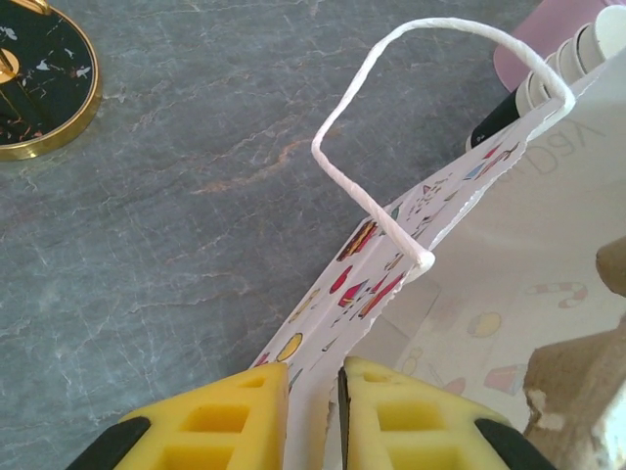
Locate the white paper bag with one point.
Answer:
(528, 225)

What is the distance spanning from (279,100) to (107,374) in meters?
0.30

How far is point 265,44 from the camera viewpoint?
1.390ft

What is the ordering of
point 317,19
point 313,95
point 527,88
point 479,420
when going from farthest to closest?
1. point 317,19
2. point 313,95
3. point 527,88
4. point 479,420

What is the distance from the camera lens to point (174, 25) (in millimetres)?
399

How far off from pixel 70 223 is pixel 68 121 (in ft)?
0.28

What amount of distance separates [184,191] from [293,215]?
0.11 meters

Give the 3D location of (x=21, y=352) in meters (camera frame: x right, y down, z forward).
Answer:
(-0.218, 0.088, 0.289)

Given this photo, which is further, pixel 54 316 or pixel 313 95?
pixel 313 95

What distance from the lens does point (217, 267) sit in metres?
0.35

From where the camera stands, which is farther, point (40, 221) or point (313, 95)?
point (313, 95)

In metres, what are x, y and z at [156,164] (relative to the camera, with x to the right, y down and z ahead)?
(-0.140, -0.067, 0.356)

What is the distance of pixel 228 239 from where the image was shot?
35.5 centimetres

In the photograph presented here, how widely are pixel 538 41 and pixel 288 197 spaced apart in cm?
36.2

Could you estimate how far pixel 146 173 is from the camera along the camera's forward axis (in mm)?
350

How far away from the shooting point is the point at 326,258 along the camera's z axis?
37.7 cm

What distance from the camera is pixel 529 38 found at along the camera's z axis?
1.535 feet

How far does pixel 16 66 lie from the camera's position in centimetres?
32.4
